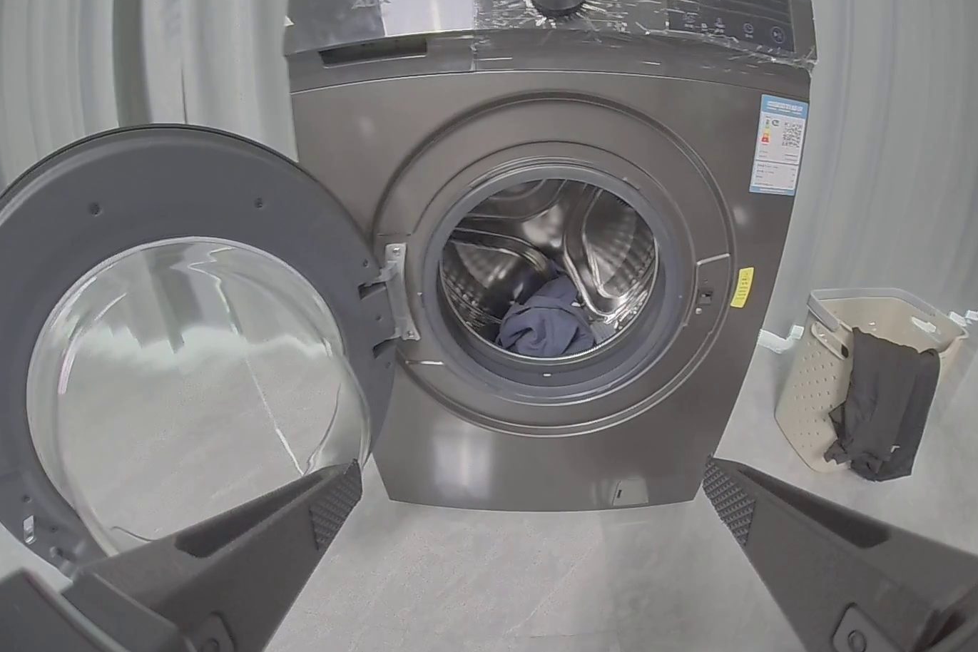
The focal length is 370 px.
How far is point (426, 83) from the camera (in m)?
0.34
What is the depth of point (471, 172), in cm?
38.8
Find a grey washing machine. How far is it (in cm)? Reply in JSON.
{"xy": [518, 122], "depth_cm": 36.5}
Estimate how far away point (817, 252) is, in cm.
106.0
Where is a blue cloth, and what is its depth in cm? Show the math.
Location: (546, 324)
Edge pixels: (529, 297), (553, 356)
Size in pixels = sqrt((553 - 529)**2 + (356 - 297)**2) = 64 px
Physical size ~ 10.4 cm
Depth = focal length * physical size / size in pixels = 370 * 10.4 / 64 = 60.1 cm
